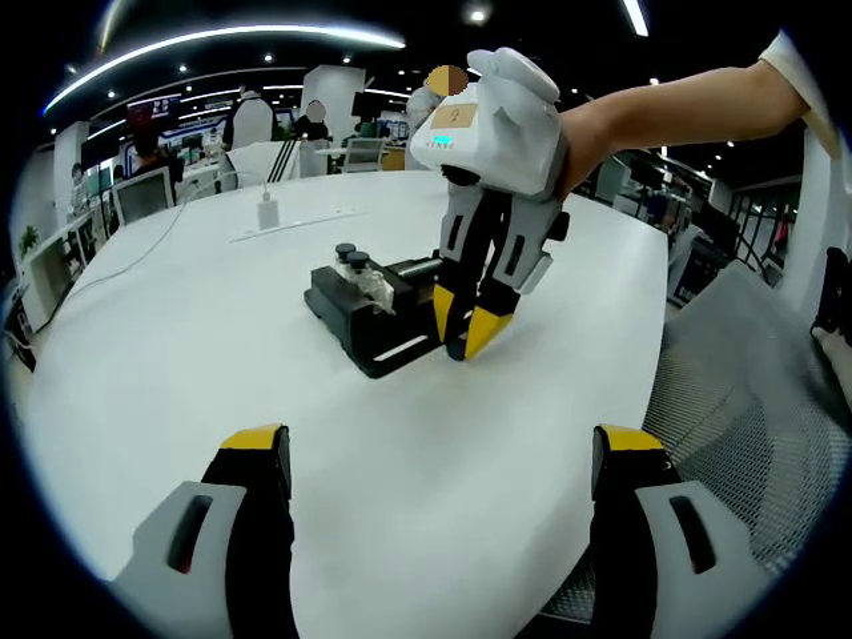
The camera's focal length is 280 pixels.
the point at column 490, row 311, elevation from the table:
5.6 cm
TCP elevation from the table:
4.5 cm
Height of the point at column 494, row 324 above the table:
4.8 cm
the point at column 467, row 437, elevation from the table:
0.0 cm
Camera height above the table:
15.7 cm
